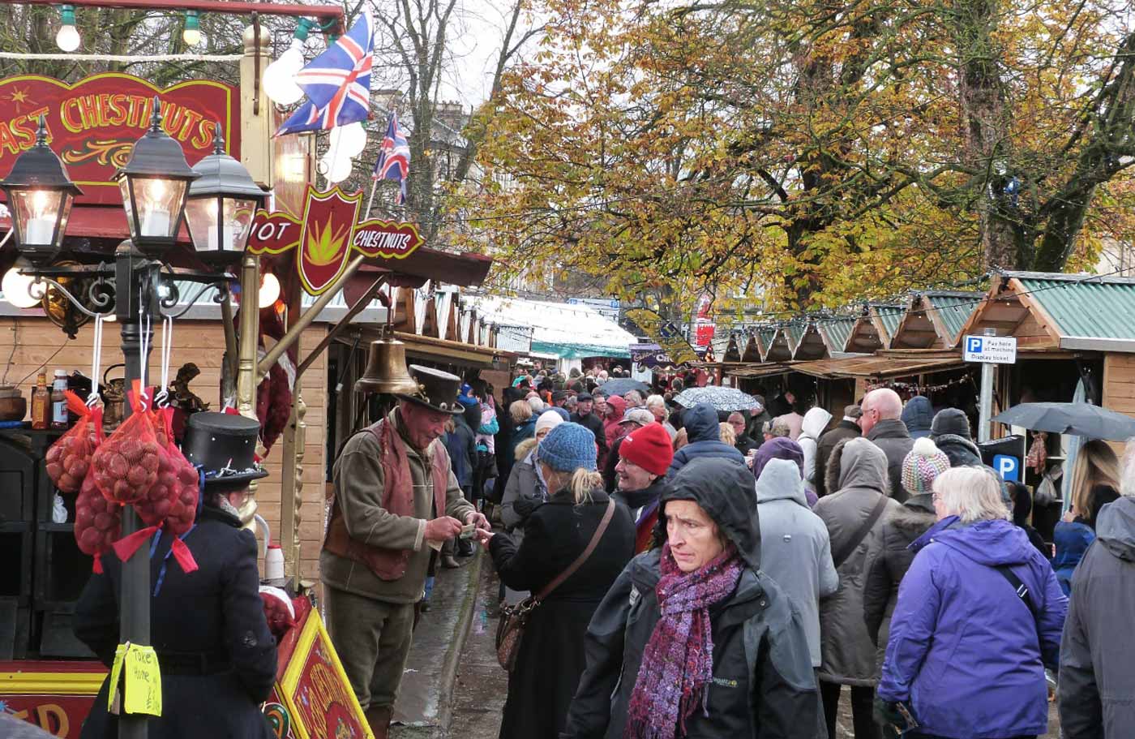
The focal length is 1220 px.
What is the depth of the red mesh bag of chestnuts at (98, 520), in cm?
372.5
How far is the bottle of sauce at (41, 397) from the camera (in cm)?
672.7
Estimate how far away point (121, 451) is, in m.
3.59
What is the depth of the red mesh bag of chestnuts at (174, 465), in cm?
366.8
